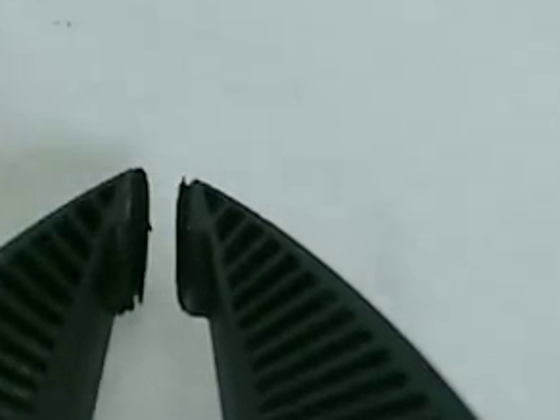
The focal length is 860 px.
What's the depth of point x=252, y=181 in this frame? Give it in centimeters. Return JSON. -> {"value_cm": 14}
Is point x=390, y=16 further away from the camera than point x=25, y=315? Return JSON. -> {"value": true}
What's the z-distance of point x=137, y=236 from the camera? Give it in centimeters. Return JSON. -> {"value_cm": 13}
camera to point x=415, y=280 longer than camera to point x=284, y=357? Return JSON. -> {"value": true}
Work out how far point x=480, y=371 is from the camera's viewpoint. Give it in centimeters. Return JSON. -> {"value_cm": 15}
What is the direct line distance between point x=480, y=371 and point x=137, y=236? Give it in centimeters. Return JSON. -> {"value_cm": 6}
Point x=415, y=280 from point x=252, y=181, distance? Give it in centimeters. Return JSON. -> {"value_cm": 3}
